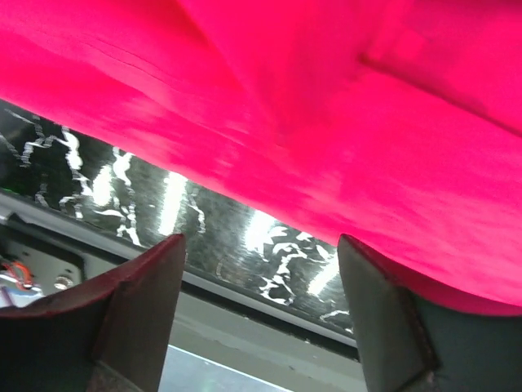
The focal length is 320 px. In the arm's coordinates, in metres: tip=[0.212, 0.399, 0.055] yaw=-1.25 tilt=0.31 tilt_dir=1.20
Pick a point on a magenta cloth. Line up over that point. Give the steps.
Magenta cloth: pixel (360, 118)
Spot straight below the gripper: (277, 193)
Offset right in the picture ~ 0.036 m
Offset up in the picture ~ 0.048 m
Picture right, in the arm's axes = (cos(yaw), sin(yaw)) = (cos(-1.25), sin(-1.25)) = (0.315, -0.949)
Picture up, in the arm's axes = (-sin(yaw), cos(yaw)) = (0.949, 0.315)
Move = offset right * picture right + offset up * picture up = 0.036 * (0.315, -0.949) + 0.048 * (0.949, 0.315) = (0.057, -0.019) m
Goal = tip + move = (0.212, 0.399) + (0.057, -0.019) = (0.269, 0.380) m
Length of the move = sqrt(0.057**2 + (-0.019)**2) = 0.060 m
Lined up already (within 0.02 m)? 0.060 >= 0.02, so no
